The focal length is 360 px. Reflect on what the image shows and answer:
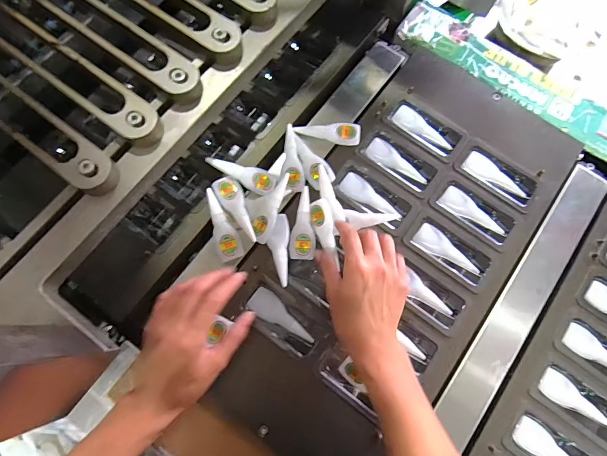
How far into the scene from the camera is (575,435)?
392 mm

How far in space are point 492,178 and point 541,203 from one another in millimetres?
67

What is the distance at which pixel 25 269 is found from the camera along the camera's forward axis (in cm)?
32.1

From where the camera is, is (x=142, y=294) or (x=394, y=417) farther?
(x=142, y=294)

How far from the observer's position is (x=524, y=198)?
1.498 ft

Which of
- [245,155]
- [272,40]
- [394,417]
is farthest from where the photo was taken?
[245,155]

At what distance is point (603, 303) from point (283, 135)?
43.4 centimetres

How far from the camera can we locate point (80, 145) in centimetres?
32.9

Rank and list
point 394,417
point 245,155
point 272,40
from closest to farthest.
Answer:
point 394,417
point 272,40
point 245,155

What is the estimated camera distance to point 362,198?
1.492 feet

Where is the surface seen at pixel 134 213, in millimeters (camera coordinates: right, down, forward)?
(-204, -18, 438)

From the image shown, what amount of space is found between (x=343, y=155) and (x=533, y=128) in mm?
262

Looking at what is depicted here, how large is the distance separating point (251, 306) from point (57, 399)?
0.193 m

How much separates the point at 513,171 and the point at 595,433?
0.307m

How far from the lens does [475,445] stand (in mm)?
386

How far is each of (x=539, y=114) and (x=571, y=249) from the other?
0.632 feet

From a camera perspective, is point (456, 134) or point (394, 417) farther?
point (456, 134)

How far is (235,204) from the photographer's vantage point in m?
0.426

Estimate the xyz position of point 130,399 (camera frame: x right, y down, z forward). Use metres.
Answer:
(-0.162, 0.160, 0.338)

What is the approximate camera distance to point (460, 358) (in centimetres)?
40.9

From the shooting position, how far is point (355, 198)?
1.490 feet

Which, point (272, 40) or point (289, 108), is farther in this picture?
point (289, 108)

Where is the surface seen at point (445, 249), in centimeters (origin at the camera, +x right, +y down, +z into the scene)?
(17.4, 2.6, 44.3)
